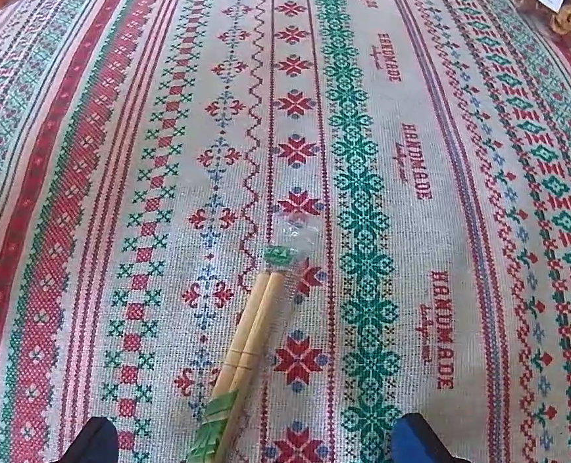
What is the true 3D distance from the point at 298,274 to the point at 562,104? No need to be exact. Roughly 7 in.
The point at 483,447 and the point at 29,209: which of them is farther from the lens? the point at 29,209
How far away does the point at 519,215 sit from the point where this was shot? No need to be exact. 6 in, roughly.
Does the point at 527,301 lie beyond 3 in of the camera? yes
please estimate depth for the point at 339,39
No need to be exact. The depth is 8 in.
depth check: the point at 562,104 vs the point at 298,274, which is farther That would be the point at 562,104.
